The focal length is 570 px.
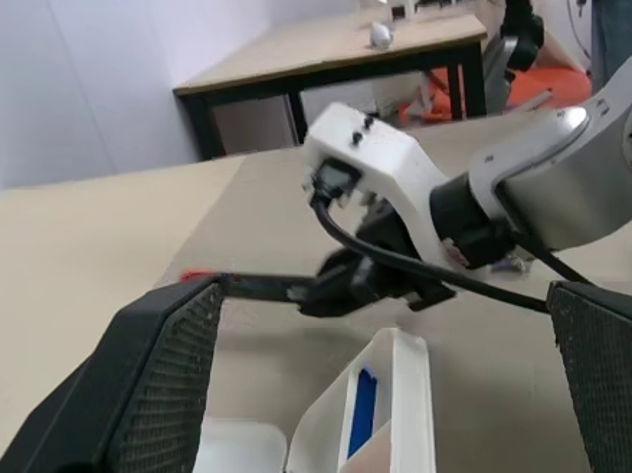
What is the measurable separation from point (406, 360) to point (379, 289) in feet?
0.22

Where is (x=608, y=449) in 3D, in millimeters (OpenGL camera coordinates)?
(42, -31, -78)

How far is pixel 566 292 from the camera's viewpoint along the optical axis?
97mm

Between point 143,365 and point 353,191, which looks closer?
point 143,365

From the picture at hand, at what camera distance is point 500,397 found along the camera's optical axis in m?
0.28

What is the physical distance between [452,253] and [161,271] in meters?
0.33

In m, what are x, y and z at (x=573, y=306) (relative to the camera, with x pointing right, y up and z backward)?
(0.044, -0.012, -0.093)

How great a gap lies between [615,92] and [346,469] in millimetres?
201

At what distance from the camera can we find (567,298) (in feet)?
0.31

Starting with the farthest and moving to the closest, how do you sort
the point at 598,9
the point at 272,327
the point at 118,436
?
the point at 598,9 → the point at 272,327 → the point at 118,436

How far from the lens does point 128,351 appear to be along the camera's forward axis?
7.0cm

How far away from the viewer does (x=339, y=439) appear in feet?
0.84

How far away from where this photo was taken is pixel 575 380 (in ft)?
0.30

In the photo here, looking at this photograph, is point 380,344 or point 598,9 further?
point 598,9

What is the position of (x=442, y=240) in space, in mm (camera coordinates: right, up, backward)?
(64, -2, -285)

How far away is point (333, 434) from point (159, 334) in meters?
0.21

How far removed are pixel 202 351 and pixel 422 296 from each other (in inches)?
9.28

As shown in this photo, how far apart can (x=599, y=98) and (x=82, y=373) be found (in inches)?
10.03

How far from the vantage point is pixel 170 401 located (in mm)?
75

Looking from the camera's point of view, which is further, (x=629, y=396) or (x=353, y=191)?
(x=353, y=191)

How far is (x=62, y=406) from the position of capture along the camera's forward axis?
6.4 cm

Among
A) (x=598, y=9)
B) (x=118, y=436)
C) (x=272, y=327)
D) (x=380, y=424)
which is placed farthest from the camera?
(x=598, y=9)

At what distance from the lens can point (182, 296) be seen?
0.290ft
